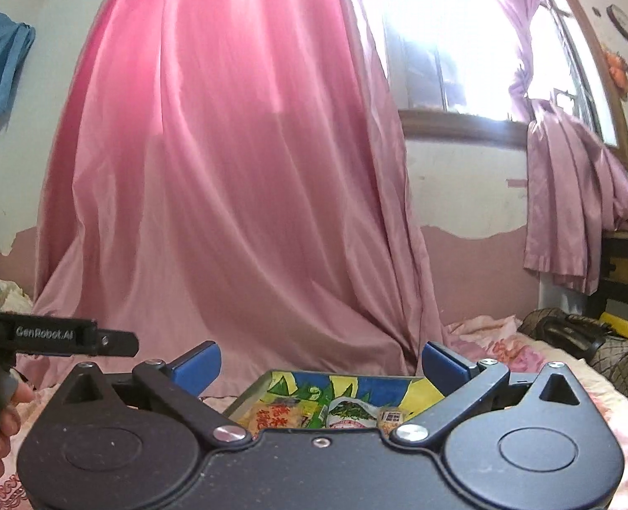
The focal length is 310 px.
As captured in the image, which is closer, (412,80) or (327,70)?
(327,70)

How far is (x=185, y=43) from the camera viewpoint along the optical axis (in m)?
0.514

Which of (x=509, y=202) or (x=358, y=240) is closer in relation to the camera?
(x=358, y=240)

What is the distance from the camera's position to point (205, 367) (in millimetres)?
108

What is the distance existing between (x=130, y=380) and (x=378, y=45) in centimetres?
85.4

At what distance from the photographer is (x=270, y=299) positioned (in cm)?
53.3

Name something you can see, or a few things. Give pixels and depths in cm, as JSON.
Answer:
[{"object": "box", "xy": [360, 384], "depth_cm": 53.2}]

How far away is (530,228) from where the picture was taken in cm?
66.0

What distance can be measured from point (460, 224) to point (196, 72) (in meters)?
0.683

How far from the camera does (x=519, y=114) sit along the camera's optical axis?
2.288 feet

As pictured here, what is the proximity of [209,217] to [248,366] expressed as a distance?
317 mm

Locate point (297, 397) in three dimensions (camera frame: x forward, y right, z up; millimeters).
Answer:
(525, -31, -258)

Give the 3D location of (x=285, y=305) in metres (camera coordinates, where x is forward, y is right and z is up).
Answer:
(0.527, -0.050, -0.087)

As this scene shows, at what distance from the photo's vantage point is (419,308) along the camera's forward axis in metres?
0.558

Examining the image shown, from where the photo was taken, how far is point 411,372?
541 mm

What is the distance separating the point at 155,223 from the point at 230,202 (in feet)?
0.982

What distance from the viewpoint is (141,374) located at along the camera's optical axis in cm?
7.5

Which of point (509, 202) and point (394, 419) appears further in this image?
point (509, 202)
